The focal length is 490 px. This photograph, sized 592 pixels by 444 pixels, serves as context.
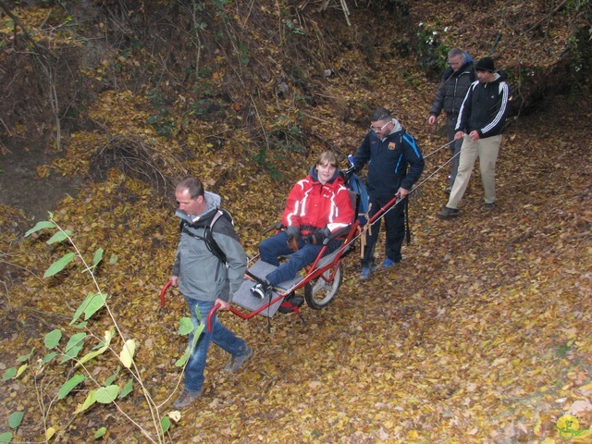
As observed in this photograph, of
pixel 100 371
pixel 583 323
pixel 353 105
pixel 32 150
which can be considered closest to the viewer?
pixel 583 323

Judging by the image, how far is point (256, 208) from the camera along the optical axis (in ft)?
26.1

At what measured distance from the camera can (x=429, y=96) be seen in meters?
11.4

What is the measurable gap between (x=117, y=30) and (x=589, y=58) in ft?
31.0

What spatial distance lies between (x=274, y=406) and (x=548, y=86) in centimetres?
910

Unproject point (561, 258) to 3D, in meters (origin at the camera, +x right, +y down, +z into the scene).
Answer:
(3.06, 0.42, 5.63)

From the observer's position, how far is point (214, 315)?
16.1ft

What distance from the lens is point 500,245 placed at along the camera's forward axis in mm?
6621

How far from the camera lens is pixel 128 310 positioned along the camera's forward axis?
20.1ft

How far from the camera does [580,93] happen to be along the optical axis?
1062 cm

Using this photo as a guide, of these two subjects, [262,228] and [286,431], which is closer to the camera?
[286,431]

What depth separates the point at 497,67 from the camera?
1019 cm

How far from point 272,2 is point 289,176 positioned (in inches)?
168

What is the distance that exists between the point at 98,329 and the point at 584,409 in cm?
504

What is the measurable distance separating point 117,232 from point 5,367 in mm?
2174

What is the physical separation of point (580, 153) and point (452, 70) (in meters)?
2.88

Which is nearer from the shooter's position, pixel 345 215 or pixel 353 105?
pixel 345 215

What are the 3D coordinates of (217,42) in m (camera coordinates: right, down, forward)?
(-1.44, -3.32, 9.02)

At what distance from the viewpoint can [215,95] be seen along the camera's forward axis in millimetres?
8750

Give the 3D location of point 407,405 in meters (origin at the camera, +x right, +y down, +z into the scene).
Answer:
(1.00, 1.65, 4.38)

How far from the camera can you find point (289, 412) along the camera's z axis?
4762 millimetres

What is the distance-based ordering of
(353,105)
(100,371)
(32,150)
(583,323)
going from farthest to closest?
1. (353,105)
2. (32,150)
3. (100,371)
4. (583,323)

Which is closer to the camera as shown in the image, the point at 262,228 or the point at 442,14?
the point at 262,228
